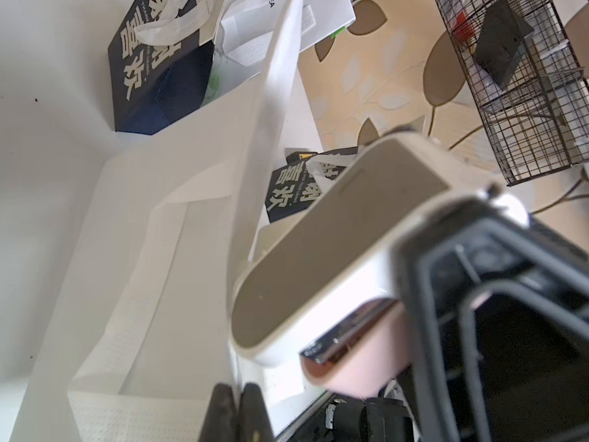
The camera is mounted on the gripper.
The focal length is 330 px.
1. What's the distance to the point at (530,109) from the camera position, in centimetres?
59.9 cm
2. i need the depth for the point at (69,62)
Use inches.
14.3 in
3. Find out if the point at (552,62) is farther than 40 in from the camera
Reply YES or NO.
NO
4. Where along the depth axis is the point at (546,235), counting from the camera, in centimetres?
8.6 cm
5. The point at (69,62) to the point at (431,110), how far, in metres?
0.663 m
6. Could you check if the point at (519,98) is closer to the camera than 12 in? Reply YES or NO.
NO
